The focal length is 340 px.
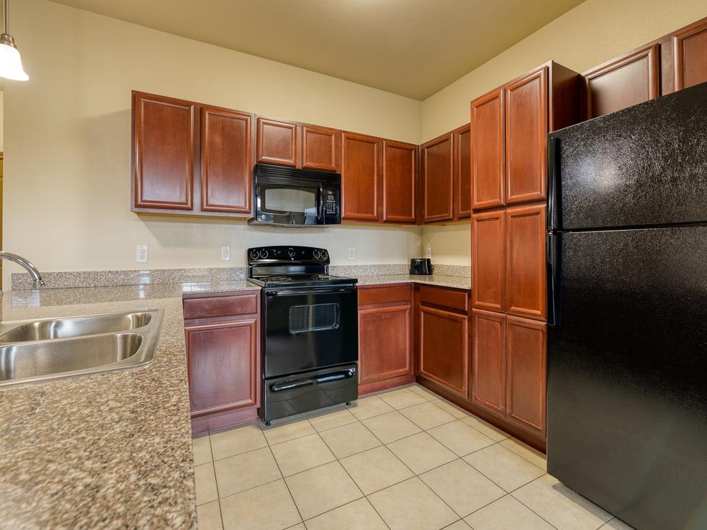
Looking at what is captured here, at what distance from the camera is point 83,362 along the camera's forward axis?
1.06 meters

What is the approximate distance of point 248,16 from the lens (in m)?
2.37

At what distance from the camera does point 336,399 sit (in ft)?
8.20

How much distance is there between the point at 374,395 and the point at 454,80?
2.93 meters

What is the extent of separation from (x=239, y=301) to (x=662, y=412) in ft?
7.11

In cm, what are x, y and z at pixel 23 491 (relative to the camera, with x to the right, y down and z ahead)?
(-36, 25, 38)

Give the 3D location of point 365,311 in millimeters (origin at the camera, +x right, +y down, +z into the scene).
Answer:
(98, 365, 2703)

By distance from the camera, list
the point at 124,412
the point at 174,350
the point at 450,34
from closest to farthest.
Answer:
the point at 124,412
the point at 174,350
the point at 450,34

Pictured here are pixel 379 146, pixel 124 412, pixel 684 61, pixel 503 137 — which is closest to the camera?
pixel 124 412

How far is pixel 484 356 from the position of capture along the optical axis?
7.44ft

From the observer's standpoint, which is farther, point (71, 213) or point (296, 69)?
point (296, 69)

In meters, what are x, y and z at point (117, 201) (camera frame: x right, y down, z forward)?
(-1.69, -0.46, 2.46)

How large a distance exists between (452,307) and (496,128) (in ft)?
4.06

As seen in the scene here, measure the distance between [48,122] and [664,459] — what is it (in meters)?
3.75

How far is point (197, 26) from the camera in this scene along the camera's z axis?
2.49m

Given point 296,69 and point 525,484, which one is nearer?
point 525,484

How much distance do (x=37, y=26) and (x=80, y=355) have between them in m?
2.52

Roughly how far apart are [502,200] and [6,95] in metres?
3.20

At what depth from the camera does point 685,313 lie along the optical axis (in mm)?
1251

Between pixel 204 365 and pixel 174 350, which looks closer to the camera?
pixel 174 350

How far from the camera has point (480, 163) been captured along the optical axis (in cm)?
229

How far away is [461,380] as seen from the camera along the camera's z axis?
2453 mm

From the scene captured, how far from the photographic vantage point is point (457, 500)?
1611 millimetres
